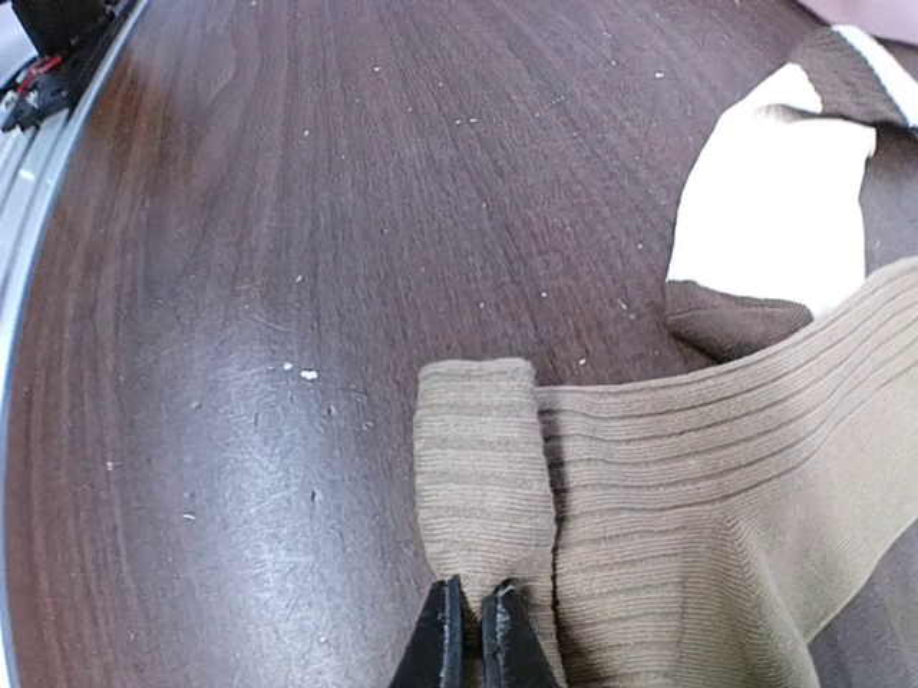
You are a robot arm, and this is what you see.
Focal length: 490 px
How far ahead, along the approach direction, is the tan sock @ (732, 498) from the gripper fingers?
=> around 1.7 centimetres
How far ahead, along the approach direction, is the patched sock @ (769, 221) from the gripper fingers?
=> around 8.1 centimetres
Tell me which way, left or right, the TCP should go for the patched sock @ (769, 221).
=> right
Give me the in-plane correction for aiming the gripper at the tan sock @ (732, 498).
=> 6.4 centimetres right, 1.0 centimetres up
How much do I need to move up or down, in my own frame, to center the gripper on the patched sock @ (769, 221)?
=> 6.8 centimetres up
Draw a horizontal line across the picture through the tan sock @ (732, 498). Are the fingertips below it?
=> yes
